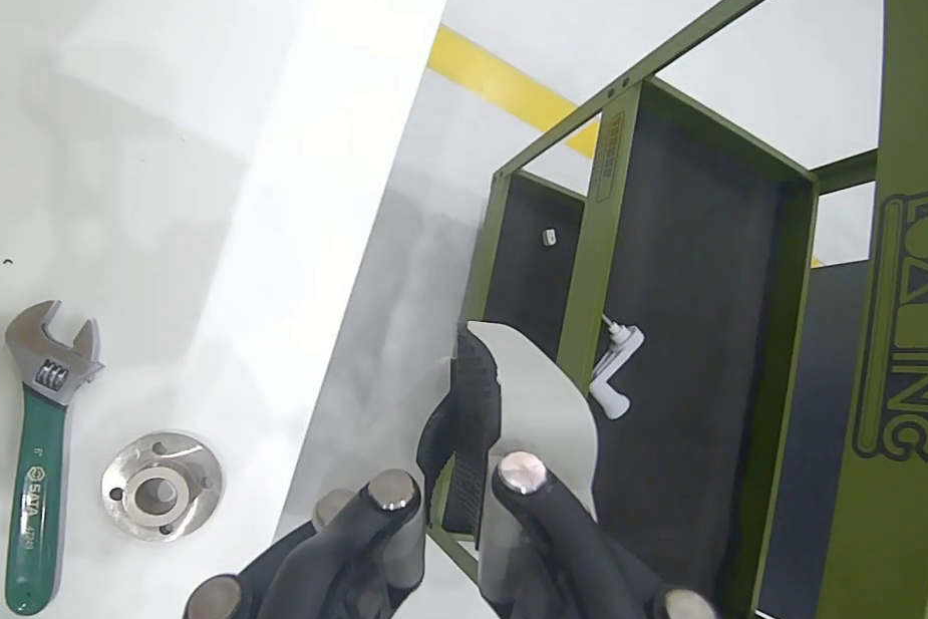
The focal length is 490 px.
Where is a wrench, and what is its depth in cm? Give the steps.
Pixel: (51, 370)
Opposite edges: (53, 300), (53, 591)
Apparent size = 591 − 300 = 291 px
Physical size ≈ 14.9 cm
Distance from the camera = focal length × physical size / apparent size = 490 × 14.9 / 291 = 25.1 cm
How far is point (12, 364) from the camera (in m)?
0.231
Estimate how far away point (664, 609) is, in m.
0.068
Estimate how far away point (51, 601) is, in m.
0.237
